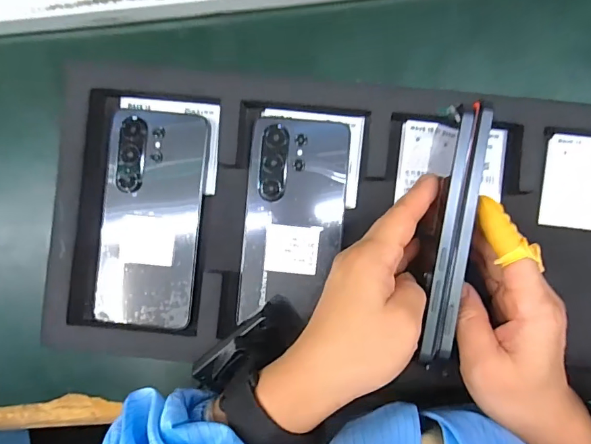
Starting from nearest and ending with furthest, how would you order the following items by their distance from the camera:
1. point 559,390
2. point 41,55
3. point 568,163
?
point 559,390
point 568,163
point 41,55

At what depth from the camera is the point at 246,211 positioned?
35.9 centimetres

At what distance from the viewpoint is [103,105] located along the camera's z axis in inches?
14.73

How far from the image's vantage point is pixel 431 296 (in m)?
0.272

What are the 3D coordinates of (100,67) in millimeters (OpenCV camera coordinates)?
(-153, -122, 376)

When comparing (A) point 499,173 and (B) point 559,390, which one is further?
(A) point 499,173

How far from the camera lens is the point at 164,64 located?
14.92 inches

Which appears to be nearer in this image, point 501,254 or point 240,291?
point 501,254

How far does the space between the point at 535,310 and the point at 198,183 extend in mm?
259

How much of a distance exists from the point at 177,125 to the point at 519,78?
0.279 metres

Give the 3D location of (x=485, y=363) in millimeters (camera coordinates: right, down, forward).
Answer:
(116, 86, 257)

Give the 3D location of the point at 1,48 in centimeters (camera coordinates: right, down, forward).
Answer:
(-24.2, -14.3, 40.1)

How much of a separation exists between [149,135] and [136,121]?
0.014 m

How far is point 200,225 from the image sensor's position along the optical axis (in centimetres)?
36.6

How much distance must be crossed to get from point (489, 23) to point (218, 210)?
27.1 centimetres

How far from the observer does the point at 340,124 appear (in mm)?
352

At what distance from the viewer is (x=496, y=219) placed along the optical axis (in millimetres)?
273

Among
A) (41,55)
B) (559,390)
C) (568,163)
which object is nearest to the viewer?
(559,390)

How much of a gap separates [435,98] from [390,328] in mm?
194

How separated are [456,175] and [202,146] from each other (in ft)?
0.649

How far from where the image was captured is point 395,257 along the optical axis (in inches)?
9.99

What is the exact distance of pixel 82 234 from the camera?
365mm

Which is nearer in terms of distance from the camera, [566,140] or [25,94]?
[566,140]
